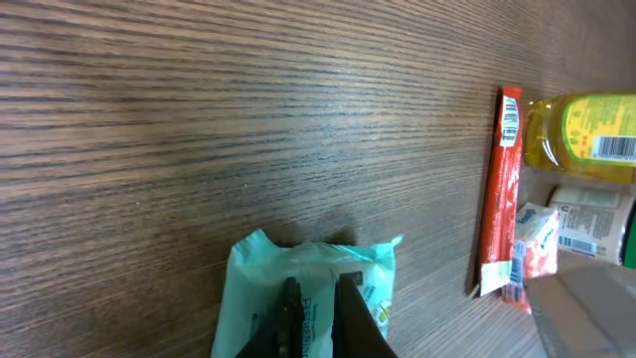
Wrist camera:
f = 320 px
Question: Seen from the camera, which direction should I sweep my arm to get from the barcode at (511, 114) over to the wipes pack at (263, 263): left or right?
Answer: left

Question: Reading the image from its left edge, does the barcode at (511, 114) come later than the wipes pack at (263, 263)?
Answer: yes

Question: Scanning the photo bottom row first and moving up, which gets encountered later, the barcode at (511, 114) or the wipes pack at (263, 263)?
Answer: the barcode

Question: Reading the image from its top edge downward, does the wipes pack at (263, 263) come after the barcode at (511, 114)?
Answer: yes

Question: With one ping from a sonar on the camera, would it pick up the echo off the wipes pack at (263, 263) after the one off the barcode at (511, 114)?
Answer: no

